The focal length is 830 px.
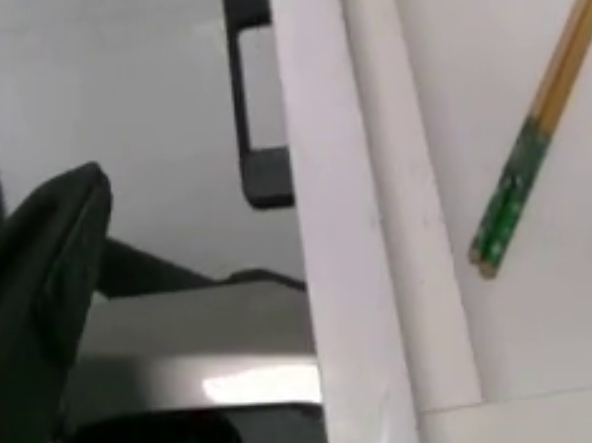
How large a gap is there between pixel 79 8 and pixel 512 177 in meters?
0.608

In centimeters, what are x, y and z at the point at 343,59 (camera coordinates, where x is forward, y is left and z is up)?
(19.7, -1.1, 3.9)

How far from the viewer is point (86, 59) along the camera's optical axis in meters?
0.801

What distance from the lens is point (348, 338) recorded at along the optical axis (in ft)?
0.556

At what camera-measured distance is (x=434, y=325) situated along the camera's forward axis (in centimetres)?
19.7

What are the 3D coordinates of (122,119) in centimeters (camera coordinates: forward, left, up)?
(76.6, 15.8, 9.3)

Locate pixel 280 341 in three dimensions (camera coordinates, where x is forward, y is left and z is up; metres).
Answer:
(0.449, 0.008, -0.065)

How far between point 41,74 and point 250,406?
18.88 inches

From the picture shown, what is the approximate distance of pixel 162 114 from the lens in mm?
760

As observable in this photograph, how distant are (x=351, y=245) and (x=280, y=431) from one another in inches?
11.76

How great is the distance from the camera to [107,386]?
1.518 ft

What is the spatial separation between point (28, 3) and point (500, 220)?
2.142 feet

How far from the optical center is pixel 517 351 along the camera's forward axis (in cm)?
31.7

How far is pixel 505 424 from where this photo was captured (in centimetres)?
18.4

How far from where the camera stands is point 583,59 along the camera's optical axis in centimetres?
35.5

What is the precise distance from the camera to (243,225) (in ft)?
2.334

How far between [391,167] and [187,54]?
0.599m
